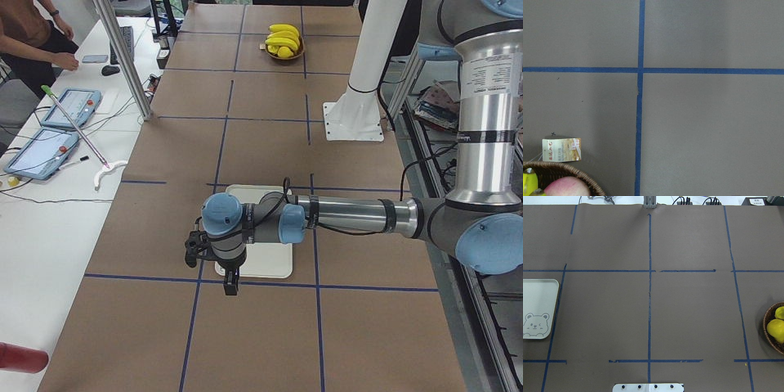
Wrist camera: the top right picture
Say the depth of the pink fruit at [565, 188].
=> approx. 0.293 m
Tell me if the spot at pixel [706, 135] is beyond 0.16 m from the camera.
=> yes
Would you say the spot at pixel [683, 150] lies more than 0.7 m from where the camera is?
=> no
